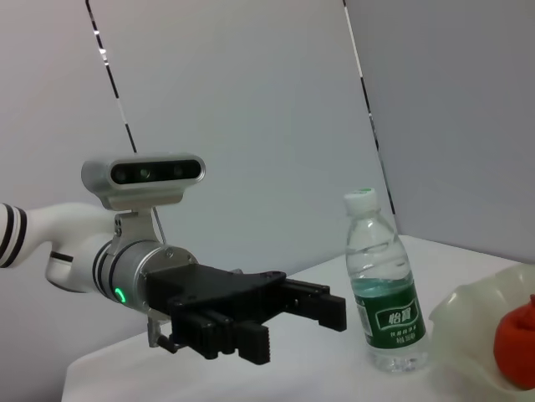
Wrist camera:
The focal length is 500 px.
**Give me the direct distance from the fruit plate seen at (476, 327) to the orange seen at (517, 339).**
73 mm

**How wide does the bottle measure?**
60 mm

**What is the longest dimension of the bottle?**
181 mm

